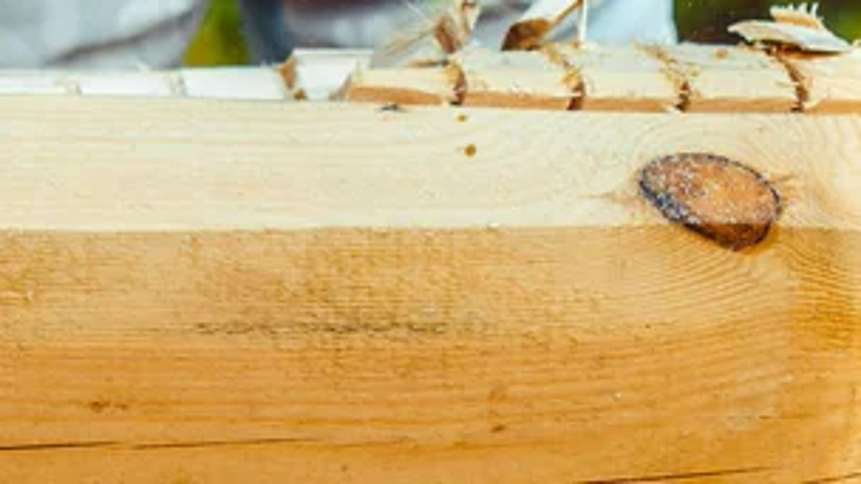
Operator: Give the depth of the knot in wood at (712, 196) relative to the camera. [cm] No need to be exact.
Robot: Maybe 114 cm.
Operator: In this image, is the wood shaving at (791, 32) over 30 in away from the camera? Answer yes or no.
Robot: Yes.
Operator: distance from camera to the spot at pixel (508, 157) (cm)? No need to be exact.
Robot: Somewhere near 115 cm.
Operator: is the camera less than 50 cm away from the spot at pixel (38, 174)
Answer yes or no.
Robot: No.
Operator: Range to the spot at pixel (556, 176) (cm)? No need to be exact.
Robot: The camera is 115 cm from the spot at pixel (556, 176).
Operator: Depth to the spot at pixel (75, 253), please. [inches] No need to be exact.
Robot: That's 44 in.
